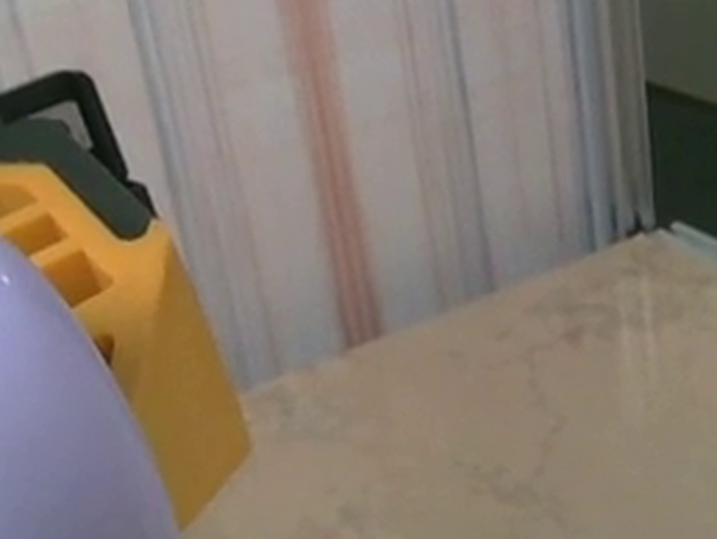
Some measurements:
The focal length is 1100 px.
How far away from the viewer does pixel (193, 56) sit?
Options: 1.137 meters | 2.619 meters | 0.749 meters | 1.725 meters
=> 0.749 meters
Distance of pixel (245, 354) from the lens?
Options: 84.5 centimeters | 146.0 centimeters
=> 84.5 centimeters
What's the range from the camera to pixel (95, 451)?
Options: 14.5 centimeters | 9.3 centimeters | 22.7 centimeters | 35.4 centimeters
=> 9.3 centimeters
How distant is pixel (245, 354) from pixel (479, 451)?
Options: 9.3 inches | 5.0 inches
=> 9.3 inches
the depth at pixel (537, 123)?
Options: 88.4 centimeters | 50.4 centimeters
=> 88.4 centimeters
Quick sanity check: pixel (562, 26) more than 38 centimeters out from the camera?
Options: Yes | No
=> Yes
